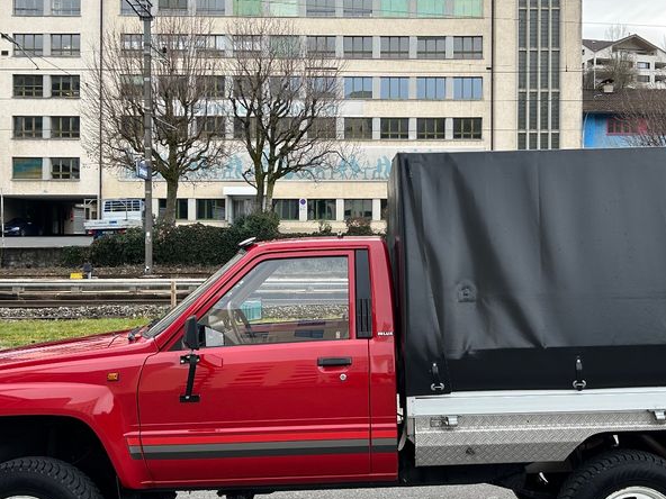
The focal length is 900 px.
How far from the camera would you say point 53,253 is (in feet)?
109

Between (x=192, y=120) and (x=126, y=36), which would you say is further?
(x=126, y=36)

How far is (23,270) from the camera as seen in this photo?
3000 centimetres

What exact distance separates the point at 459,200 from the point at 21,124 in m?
64.4

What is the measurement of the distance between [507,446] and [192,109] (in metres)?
31.3

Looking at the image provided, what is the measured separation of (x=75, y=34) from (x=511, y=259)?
63518mm

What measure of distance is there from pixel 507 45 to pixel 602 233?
59553 mm

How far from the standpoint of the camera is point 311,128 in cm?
3872

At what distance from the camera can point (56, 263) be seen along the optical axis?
3284 centimetres

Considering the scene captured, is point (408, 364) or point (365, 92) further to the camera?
point (365, 92)

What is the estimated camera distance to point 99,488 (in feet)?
17.4

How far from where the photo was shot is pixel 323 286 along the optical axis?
4970 millimetres

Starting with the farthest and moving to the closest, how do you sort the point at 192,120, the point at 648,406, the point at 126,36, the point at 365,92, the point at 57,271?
the point at 365,92, the point at 126,36, the point at 192,120, the point at 57,271, the point at 648,406

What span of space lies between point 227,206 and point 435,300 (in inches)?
2278

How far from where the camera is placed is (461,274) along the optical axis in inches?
189

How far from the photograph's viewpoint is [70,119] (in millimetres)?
64010

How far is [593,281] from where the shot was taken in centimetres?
473

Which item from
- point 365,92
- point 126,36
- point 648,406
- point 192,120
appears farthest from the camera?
point 365,92

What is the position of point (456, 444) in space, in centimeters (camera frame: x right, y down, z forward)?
(65, 102, 472)

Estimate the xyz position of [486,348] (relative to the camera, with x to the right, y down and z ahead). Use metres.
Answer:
(0.81, 0.52, 4.72)

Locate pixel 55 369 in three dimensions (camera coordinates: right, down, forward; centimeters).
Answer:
(-145, 63, 483)

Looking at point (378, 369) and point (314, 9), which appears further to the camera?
point (314, 9)

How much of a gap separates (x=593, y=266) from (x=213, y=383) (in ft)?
6.90
